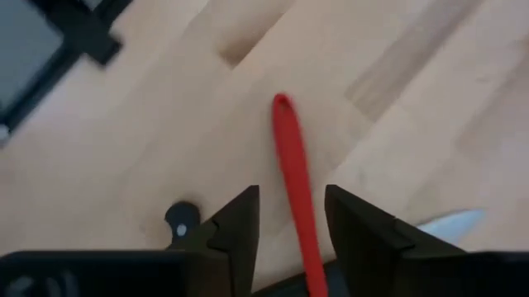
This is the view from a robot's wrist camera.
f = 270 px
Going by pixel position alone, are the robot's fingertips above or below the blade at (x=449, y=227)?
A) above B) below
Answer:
A) above
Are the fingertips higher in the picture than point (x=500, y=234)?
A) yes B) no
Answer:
A) yes
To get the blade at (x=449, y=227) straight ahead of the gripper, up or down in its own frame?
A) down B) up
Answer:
A) down
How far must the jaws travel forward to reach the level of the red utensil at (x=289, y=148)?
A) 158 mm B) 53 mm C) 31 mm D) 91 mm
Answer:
B) 53 mm
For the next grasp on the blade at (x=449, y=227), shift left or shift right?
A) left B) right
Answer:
B) right
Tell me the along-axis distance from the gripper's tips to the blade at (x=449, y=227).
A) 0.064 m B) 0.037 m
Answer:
B) 0.037 m
